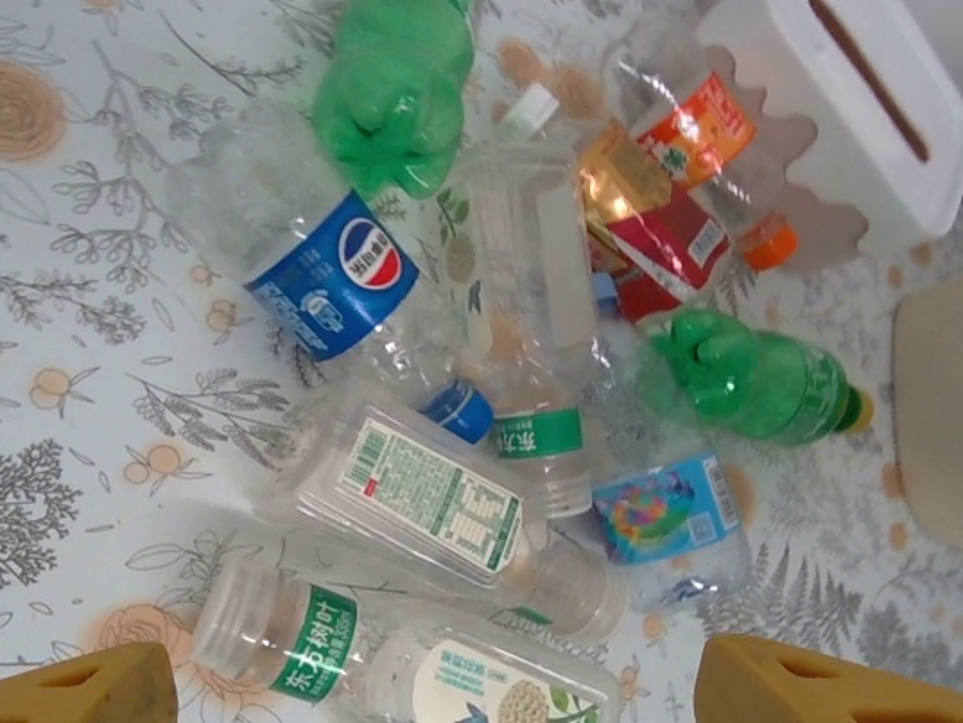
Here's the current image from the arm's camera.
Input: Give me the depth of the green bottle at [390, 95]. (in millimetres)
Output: 268 mm
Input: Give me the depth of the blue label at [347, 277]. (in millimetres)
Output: 254 mm
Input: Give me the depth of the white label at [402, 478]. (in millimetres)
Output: 251 mm
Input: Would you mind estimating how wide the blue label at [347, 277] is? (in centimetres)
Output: 5.2 cm
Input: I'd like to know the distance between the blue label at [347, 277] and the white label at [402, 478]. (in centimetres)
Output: 7.5 cm
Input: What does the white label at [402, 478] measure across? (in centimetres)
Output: 2.8 cm
